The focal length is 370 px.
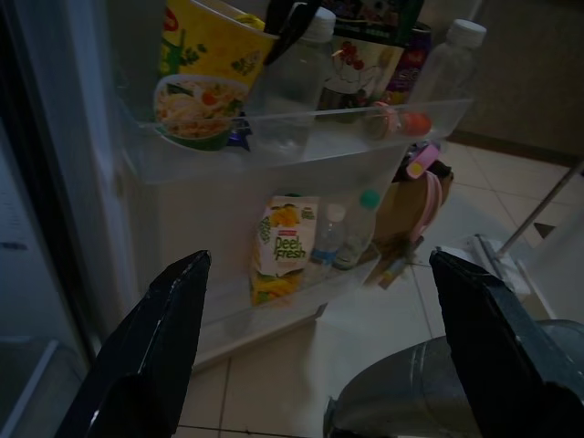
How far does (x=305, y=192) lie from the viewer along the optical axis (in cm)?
52.1

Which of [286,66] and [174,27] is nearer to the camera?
[174,27]

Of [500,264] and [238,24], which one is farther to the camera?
[500,264]

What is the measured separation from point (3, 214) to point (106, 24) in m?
0.249

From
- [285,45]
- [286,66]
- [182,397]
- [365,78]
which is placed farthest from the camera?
[365,78]

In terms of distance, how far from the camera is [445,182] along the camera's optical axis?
3.537ft

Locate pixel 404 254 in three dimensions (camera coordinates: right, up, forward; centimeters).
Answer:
(38.3, -11.5, 125.1)

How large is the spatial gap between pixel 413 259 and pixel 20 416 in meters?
1.156

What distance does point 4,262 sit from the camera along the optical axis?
43.1 centimetres

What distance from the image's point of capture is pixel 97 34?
10.10 inches

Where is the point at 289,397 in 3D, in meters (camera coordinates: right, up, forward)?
(-0.008, -0.413, 0.847)

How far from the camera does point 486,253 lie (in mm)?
1291

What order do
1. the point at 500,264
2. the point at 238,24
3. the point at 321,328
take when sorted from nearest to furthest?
the point at 238,24 < the point at 321,328 < the point at 500,264

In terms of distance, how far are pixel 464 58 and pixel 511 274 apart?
1.083 metres

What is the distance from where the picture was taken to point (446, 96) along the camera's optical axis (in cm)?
44.7

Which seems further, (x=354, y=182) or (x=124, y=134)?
(x=354, y=182)

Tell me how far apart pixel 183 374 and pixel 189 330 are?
0.010 m

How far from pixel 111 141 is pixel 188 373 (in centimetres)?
27.7

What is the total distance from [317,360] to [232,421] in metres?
0.249

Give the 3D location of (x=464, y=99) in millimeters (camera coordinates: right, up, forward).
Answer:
(208, 146, 437)

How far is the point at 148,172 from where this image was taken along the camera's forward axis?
0.950 ft

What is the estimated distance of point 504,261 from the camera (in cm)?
128.5

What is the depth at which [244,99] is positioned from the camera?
294 mm
